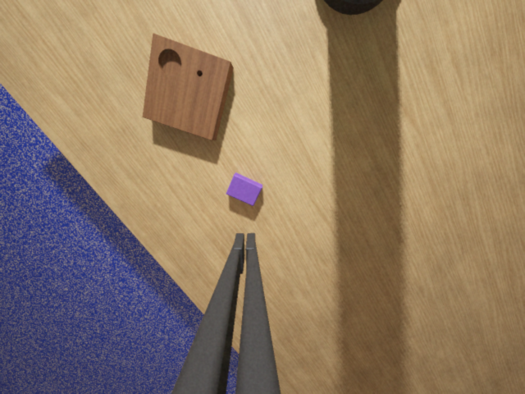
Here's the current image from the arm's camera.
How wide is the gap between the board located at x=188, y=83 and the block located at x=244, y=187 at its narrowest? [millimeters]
47 mm.
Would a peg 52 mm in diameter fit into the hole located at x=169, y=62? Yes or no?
No.
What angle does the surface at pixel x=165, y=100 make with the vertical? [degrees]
90°.
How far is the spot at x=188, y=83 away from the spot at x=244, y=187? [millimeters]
131 mm.
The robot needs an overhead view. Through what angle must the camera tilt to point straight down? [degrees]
17°.
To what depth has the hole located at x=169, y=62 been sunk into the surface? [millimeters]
7 mm.
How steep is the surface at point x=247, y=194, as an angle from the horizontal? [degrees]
0°.
